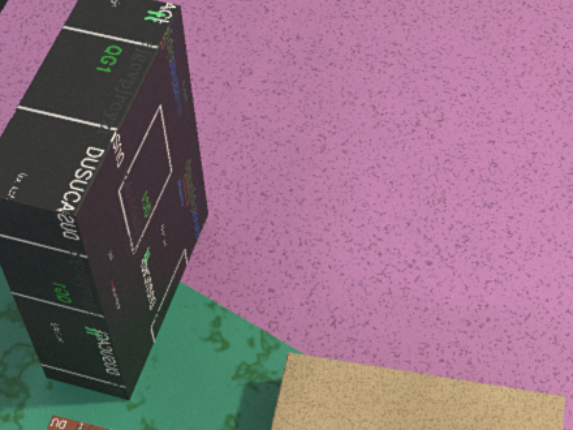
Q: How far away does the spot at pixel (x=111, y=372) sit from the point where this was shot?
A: around 71.9 centimetres
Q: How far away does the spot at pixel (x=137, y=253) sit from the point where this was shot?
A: around 69.3 centimetres
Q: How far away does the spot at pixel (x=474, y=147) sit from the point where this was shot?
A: around 85.9 centimetres
